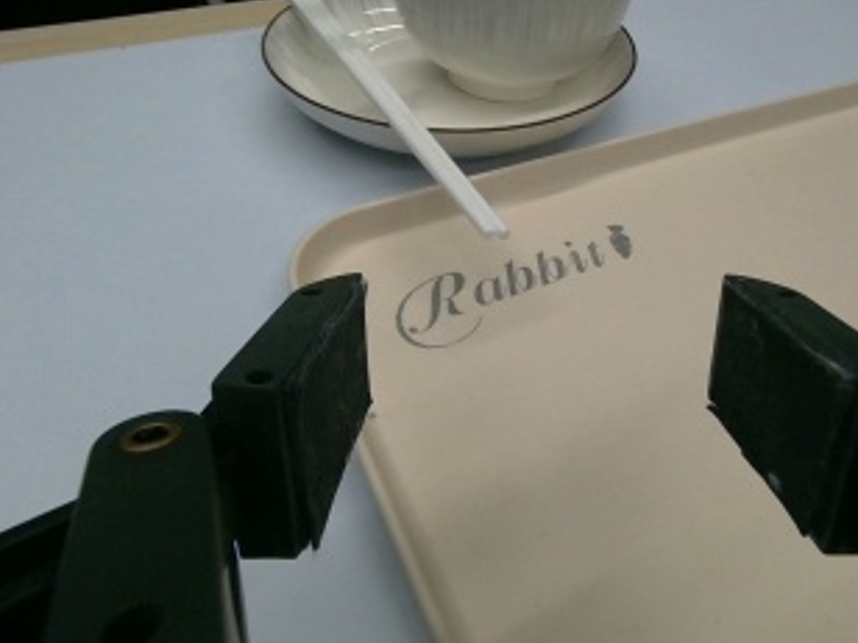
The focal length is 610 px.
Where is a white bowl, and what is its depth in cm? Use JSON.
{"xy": [513, 34], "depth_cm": 25.0}
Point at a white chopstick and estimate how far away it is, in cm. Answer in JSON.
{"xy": [402, 118], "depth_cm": 23.2}
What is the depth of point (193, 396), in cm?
18.3
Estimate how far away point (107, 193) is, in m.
0.25
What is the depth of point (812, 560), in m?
0.16
